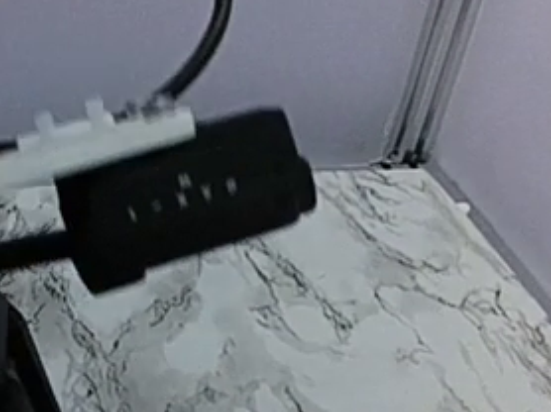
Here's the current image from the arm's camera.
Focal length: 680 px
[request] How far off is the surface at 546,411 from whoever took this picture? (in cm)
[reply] I'd say 37.9cm.
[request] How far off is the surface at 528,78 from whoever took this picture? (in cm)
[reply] I'd say 51.3cm.
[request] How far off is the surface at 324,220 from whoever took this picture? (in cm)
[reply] I'd say 48.9cm.
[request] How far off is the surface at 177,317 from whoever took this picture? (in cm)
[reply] I'd say 38.0cm.
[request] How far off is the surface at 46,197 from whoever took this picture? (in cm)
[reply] I'd say 44.6cm.
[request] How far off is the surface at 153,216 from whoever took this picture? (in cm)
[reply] I'd say 13.2cm.
